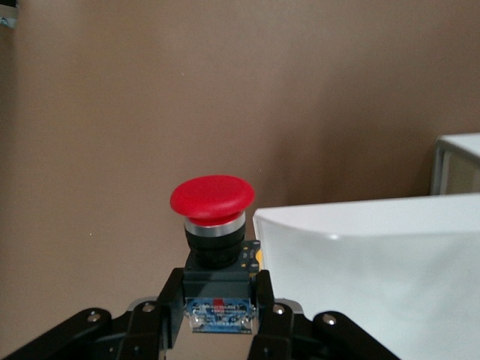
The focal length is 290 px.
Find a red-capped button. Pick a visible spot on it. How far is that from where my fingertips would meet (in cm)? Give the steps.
Where the fingertips would meet: pixel (222, 286), depth ≈ 16.4 cm
Red-capped button: pixel (212, 200), depth ≈ 12.6 cm
Forward = object depth − fingertip depth = 12.6 − 16.4 = -3.8 cm
Right of the fingertips ≈ -0.2 cm
Down from the fingertips ≈ -5.1 cm
Distance = √(forward² + right² + down²) = √((-3.8)² + (-0.2)² + (-5.1)²) = 6.4 cm
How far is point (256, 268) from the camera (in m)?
0.14
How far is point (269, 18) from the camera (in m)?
0.34
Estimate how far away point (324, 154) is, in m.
0.39
